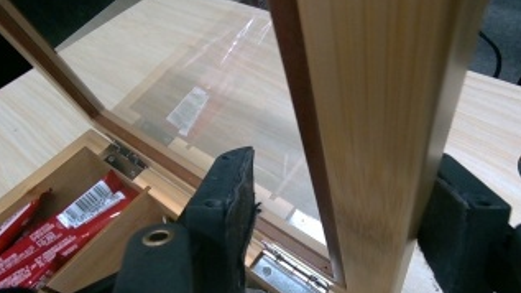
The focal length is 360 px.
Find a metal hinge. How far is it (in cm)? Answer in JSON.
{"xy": [278, 269], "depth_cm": 17.3}
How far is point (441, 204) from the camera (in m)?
0.080
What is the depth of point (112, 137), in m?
0.241
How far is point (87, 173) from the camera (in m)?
0.248
